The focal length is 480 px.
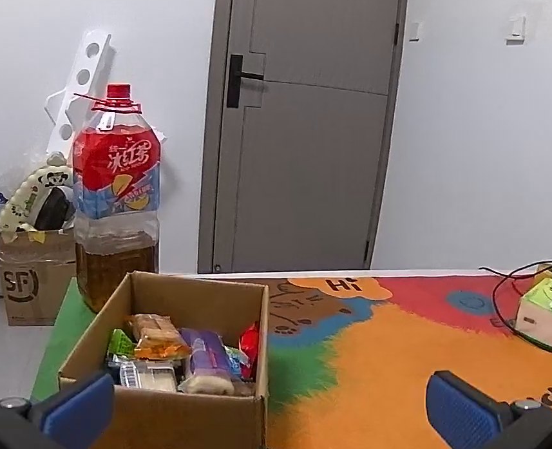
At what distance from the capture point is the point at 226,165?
2.101 metres

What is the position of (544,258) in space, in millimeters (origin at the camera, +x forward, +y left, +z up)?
(1256, -791, -88)

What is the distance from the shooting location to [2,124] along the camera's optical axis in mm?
1796

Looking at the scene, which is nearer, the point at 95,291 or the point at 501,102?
the point at 95,291

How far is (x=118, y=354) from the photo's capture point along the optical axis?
0.417m

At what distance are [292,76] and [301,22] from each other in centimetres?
24.9

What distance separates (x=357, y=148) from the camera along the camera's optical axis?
222.2cm

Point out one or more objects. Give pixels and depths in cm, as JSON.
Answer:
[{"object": "green tissue box", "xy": [551, 312], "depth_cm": 59.6}, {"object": "bright play-mat cover", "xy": [380, 347], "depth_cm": 59.0}, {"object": "open cardboard box", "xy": [174, 431], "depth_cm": 32.0}, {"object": "snacks", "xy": [180, 353], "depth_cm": 40.6}, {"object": "big bottle", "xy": [116, 192], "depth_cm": 55.7}]

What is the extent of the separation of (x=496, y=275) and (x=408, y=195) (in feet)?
4.015

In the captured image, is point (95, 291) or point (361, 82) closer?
point (95, 291)

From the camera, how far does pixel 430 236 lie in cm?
188.6

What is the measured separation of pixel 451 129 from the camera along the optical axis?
1.736m

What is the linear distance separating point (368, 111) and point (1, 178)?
1631mm

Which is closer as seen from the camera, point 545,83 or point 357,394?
point 357,394

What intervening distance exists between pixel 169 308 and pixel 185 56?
1642mm

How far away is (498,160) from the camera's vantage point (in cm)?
147.1

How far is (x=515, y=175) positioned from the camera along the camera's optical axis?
138.4cm

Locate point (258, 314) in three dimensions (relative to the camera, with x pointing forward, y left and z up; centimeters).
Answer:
(50.5, 1.9, -9.6)
